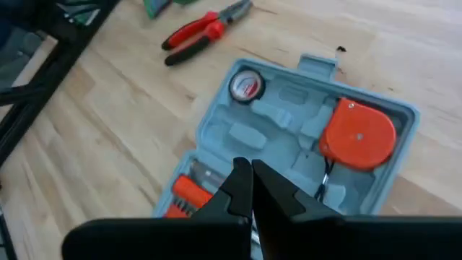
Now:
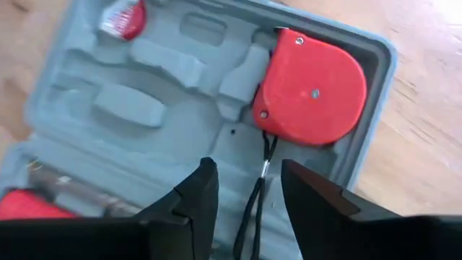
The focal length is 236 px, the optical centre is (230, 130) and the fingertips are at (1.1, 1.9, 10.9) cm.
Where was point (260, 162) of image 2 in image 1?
[322, 175]
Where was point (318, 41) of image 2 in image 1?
[364, 106]
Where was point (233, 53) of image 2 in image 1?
[310, 110]
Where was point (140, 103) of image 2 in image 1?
[252, 135]
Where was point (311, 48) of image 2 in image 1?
[358, 110]
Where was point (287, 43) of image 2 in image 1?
[343, 107]
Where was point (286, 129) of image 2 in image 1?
[339, 157]
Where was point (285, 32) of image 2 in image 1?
[342, 100]
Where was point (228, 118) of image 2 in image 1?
[304, 147]
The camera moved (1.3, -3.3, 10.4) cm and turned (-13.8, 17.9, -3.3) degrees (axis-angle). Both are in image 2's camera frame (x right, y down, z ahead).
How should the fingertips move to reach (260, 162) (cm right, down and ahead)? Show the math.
Match in image 1: (322, 175)
Lens distortion: small
With the camera's turn undone = (322, 175) rotated by (13.8, -17.9, 3.3) degrees = (242, 119)
Shift in y = 119 − 162 = -43 px
Pixels from centre = 119 − 130 = -11 px
Depth = (focal length × move down − pixels from centre × move ahead) ÷ shift = (236 × (-3.3) − (-11) × 10.4) ÷ (-43) = (-778.8 − (-114.4)) ÷ (-43) = -664.4 ÷ (-43) = 15.5 cm
Right of the camera = (x − centre x) × depth ÷ focal length = (260 − 230) × 15.5 ÷ 236 = 2.0 cm
Down from the camera = (y − centre y) × depth ÷ focal length = (162 − 130) × 15.5 ÷ 236 = 2.1 cm
From the fingertips = (right, down, depth) − fingertips = (2.0, 2.1, 15.5) − (1.1, 1.9, 10.9) = (0.9, 0.2, 4.6) cm
If I closed now, would that point be between the fingertips? no
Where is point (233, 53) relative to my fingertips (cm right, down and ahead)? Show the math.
Match in image 1: (310, 110)
Lens distortion: small, but the point shifts too little to triangulate reliably
Depth ≈ 15.6 cm
Right of the camera = (x − centre x) × depth ÷ focal length = (233 − 230) × 15.6 ÷ 236 = 0.2 cm
Down from the camera = (y − centre y) × depth ÷ focal length = (53 − 130) × 15.6 ÷ 236 = -5.1 cm
From the fingertips = (right, down, depth) − fingertips = (0.2, -5.1, 15.6) − (1.1, 1.9, 10.9) = (-0.9, -7.0, 4.7) cm
If I closed now, would that point be between the fingertips? no
